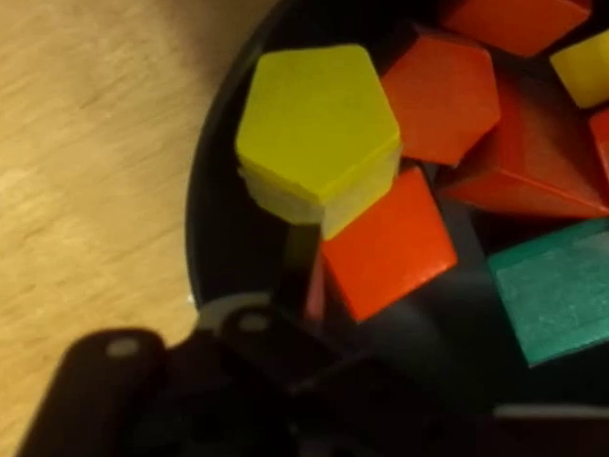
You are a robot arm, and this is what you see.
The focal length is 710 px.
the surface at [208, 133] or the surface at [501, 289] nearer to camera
surface at [208, 133]
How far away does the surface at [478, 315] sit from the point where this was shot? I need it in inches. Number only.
9.7
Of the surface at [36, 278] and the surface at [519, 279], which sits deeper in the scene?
surface at [36, 278]
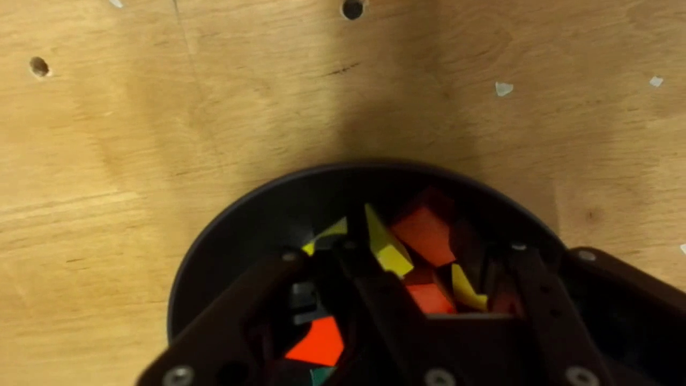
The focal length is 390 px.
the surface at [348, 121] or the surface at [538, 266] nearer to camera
surface at [538, 266]
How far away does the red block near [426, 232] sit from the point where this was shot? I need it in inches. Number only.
6.6
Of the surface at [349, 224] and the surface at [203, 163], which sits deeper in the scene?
surface at [203, 163]
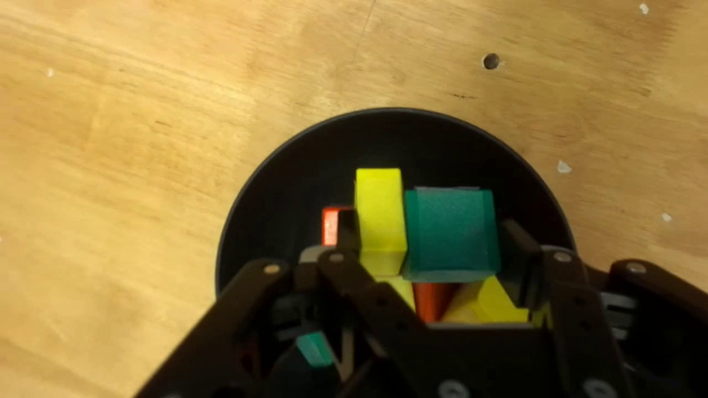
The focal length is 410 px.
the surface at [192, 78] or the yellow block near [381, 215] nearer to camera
yellow block near [381, 215]
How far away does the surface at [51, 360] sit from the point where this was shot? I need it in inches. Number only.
11.6
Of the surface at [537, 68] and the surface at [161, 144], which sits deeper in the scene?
surface at [161, 144]
